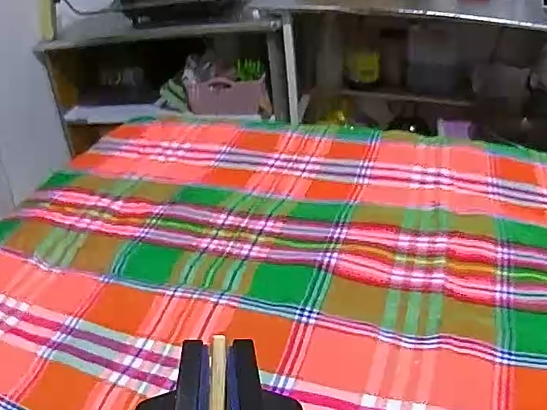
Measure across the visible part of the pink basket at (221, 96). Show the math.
Real span ≈ 21.4 cm
Opposite edges: (188, 97), (267, 95)
Span in the image = √((267 - 188)² + (97 - 95)²) = 79 px
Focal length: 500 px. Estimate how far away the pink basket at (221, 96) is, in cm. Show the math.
Depth = focal length · real span / span in the image = 500 · 21.4 / 79 = 135.4 cm
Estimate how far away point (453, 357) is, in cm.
28.5
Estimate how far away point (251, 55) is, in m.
1.259
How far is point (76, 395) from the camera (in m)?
0.306
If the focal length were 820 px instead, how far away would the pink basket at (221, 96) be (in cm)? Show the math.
Depth = focal length · real span / span in the image = 820 · 21.4 / 79 = 222.1 cm
